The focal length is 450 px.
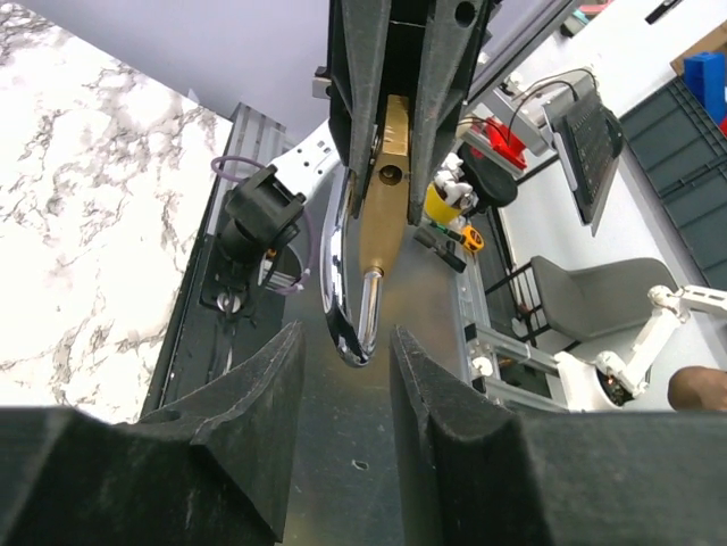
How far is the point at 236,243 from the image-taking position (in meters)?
0.571

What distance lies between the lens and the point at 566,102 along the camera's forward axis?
63.3cm

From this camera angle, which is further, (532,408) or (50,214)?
(532,408)

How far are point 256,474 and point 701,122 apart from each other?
8.656 ft

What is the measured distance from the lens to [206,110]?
28.50 inches

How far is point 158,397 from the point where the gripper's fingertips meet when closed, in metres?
0.400

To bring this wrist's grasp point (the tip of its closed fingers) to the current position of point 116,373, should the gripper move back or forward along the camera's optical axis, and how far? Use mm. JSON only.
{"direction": "forward", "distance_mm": 306}

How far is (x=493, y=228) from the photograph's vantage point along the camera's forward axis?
300.3 centimetres

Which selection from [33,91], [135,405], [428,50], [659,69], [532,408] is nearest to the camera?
[428,50]

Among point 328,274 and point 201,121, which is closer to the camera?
point 328,274

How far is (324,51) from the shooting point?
0.702 m

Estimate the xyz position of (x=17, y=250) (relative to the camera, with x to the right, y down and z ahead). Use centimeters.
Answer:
(-36.0, -2.9, 45.4)

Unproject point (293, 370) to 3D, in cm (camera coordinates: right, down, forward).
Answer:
(-1.7, 2.2, 10.6)

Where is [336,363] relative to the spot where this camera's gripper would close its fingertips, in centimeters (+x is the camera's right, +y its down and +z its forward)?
(-3.6, 10.2, 48.3)

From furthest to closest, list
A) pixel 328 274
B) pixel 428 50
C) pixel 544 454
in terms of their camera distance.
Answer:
1. pixel 428 50
2. pixel 328 274
3. pixel 544 454

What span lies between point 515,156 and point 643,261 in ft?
3.604

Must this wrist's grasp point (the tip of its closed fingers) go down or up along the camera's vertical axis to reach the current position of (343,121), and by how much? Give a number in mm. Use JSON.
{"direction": "up", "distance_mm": 92}

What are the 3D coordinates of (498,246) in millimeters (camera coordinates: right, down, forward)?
(857, -210, 2898)

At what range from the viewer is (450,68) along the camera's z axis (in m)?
0.168

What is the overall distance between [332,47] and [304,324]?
1.534 ft

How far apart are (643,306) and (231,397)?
7.368 feet

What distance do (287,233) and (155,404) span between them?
234 millimetres

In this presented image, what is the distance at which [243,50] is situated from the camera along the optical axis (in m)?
0.696

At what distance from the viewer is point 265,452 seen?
2.93 inches

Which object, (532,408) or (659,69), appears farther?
(659,69)

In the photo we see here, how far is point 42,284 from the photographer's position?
0.452 metres

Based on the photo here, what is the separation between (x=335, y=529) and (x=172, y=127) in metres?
0.593
